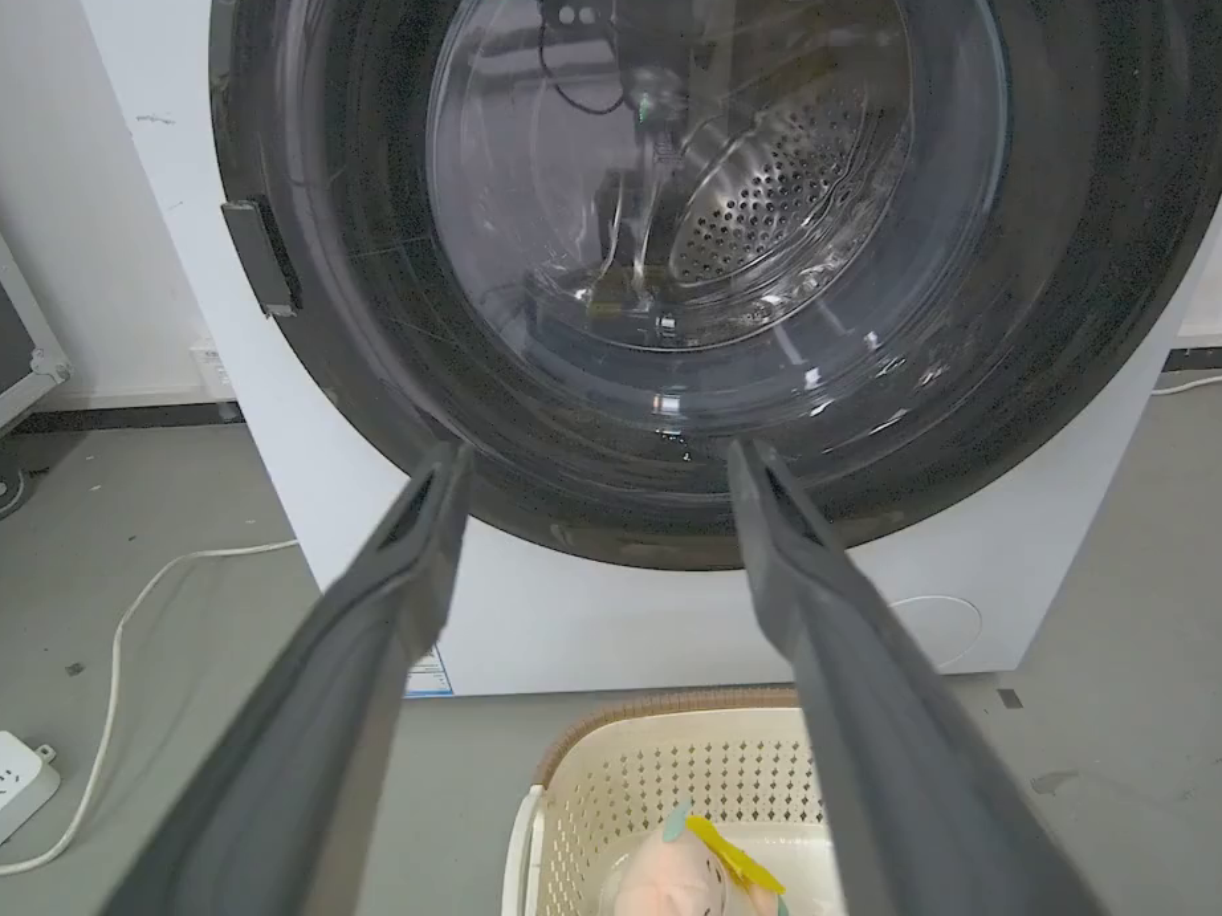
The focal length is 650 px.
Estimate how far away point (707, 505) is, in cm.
42.0
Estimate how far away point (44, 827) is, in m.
0.559
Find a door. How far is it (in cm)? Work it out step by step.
Position in the image: (1099, 292)
Edges: (244, 267), (1188, 267)
Size in pixels = 1188 - 244 = 944 px
Actual size ≈ 48.2 cm
Distance = focal length * actual size / size in pixels = 650 * 48.2 / 944 = 33.2 cm
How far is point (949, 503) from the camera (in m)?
0.403
